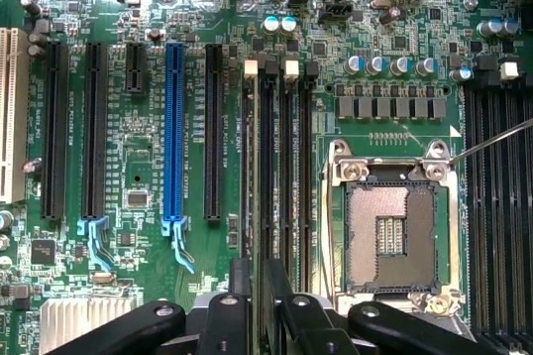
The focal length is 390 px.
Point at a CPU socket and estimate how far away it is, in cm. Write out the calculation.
Location: (390, 225)
Edge pixels: (391, 182), (391, 292)
Apparent size = 292 − 182 = 110 px
Actual size ≈ 5.8 cm
Depth = focal length × actual size ÷ apparent size = 390 × 5.8 ÷ 110 = 20.6 cm
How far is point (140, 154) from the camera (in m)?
0.207
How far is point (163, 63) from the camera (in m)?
0.210
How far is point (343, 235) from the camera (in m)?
0.209
